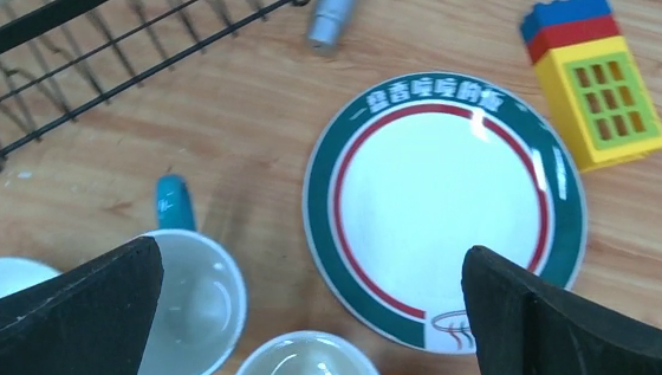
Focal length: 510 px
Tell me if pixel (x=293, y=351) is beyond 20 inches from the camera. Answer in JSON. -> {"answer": false}
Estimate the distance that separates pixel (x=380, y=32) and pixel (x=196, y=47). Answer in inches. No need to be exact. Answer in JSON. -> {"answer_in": 6}
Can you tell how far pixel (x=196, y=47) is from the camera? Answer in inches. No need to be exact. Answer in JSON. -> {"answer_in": 16}
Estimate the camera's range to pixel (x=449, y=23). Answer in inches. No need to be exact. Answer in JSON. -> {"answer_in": 17}
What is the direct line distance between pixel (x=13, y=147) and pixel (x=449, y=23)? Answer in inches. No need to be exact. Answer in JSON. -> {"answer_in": 14}
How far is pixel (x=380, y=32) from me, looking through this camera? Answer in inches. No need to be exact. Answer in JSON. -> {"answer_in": 17}
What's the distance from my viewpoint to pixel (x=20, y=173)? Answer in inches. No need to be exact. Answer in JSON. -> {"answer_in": 15}
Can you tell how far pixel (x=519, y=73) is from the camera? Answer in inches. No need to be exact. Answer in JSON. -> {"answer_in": 17}
